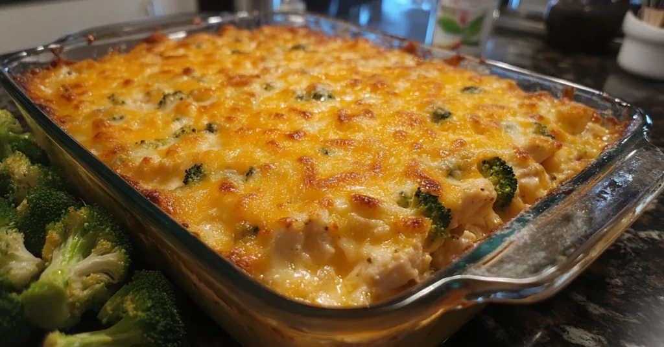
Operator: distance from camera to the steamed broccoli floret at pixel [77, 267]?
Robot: 28 cm
